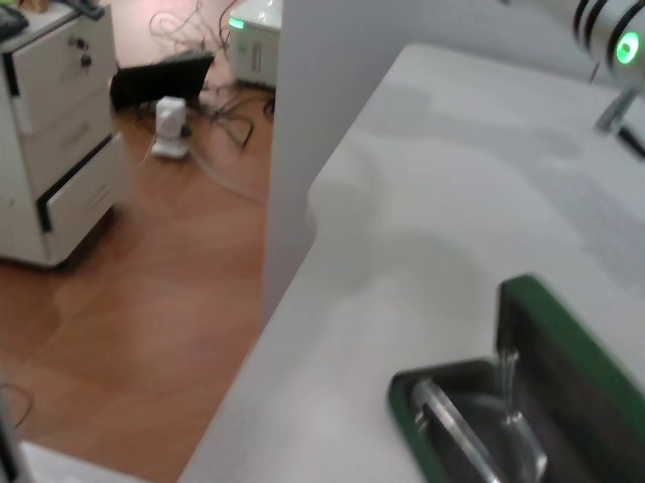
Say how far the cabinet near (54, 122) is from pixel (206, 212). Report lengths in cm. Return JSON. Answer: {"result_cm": 47.6}
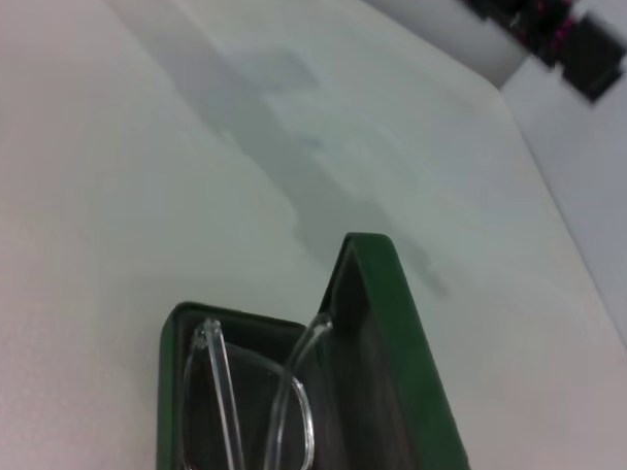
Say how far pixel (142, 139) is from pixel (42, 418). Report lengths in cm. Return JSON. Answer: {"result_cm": 17.2}
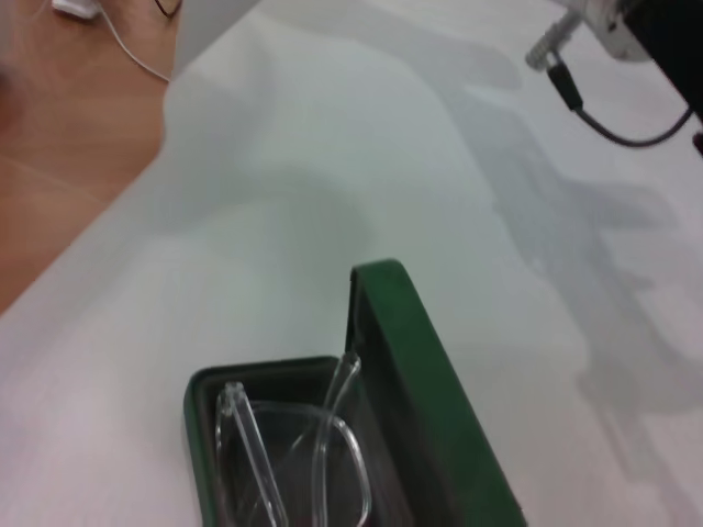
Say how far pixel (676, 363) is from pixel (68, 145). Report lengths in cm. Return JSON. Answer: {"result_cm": 126.1}
